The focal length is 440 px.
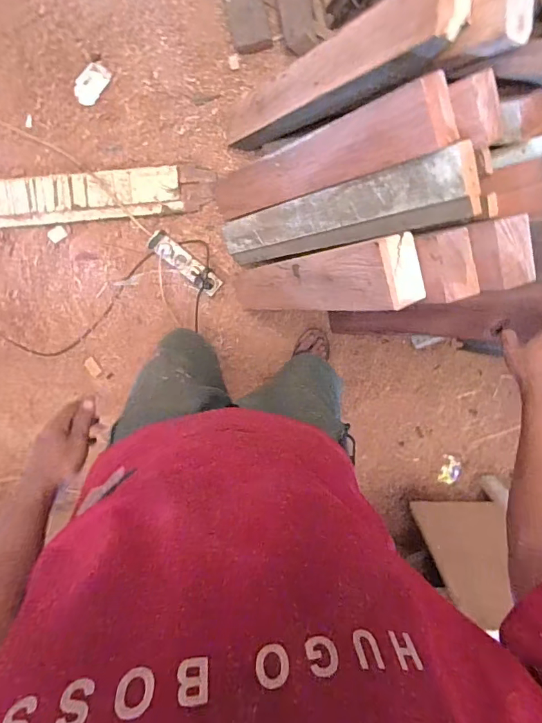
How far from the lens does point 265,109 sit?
3.645 ft

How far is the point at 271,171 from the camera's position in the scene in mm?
1050

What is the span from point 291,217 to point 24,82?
3.523ft

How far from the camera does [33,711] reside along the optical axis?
0.194 m

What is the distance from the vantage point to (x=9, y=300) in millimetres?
1524

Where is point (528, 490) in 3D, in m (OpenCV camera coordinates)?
(0.260, 0.128, 0.430)

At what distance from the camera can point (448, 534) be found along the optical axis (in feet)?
3.684

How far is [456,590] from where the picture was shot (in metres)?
0.971

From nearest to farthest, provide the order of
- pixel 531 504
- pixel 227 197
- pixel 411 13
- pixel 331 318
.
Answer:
pixel 531 504 < pixel 411 13 < pixel 227 197 < pixel 331 318

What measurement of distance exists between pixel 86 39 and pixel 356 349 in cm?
132.7

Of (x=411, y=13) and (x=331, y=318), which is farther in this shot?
(x=331, y=318)

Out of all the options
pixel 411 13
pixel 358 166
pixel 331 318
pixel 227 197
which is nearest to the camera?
pixel 411 13

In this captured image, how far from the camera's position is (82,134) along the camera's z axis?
1428mm

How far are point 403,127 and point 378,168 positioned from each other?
105 mm

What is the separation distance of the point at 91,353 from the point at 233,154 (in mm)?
801

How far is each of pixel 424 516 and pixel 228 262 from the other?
3.091ft

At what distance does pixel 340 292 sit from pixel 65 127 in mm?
1198

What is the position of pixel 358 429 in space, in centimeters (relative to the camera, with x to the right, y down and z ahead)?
(30.8, 22.4, 150.4)

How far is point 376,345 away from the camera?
139.0 centimetres

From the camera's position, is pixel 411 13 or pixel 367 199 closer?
pixel 411 13

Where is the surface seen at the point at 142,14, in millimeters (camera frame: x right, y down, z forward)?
(-408, -1121, 1358)

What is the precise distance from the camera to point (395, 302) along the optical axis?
26.27 inches
